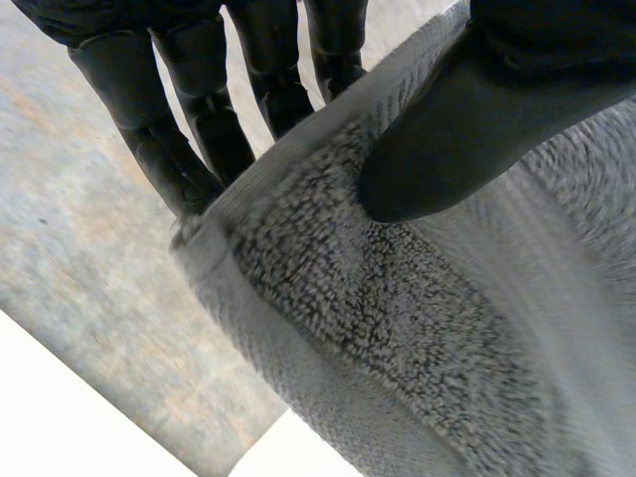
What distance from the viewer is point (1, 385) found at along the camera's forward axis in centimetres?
52.4

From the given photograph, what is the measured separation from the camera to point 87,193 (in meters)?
0.564

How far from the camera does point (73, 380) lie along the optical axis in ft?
1.852

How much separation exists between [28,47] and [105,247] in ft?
0.968

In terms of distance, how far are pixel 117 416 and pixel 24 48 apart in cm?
54.4

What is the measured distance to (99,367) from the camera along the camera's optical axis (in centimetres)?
57.9

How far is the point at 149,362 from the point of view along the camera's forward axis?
59.5cm

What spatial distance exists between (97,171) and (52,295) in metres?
0.192

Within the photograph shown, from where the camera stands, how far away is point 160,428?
1.979 feet

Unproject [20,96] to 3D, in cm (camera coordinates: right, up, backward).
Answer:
(-41.5, 20.2, -53.8)

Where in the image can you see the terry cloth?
(397,318)

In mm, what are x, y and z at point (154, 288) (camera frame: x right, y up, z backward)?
(-250, -71, -592)

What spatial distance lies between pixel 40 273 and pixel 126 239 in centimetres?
12.5

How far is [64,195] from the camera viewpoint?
55.7cm

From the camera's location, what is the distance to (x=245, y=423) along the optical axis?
63.4 centimetres
